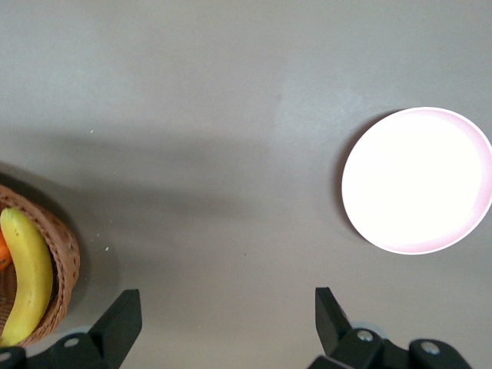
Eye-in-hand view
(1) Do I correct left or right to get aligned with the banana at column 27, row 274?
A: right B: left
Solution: B
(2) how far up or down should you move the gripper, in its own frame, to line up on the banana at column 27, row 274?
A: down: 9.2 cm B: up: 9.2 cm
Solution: A
